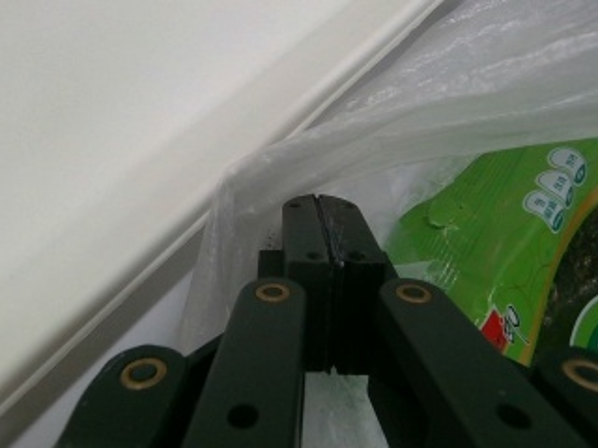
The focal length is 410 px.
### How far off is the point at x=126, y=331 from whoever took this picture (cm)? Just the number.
9.3

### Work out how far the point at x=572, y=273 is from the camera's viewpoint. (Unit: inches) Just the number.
4.4

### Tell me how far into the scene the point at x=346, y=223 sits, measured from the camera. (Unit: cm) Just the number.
8.7

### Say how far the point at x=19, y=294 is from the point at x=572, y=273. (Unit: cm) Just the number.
13.8

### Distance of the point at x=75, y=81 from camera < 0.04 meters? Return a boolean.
false

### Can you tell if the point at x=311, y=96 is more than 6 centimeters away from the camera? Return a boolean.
true

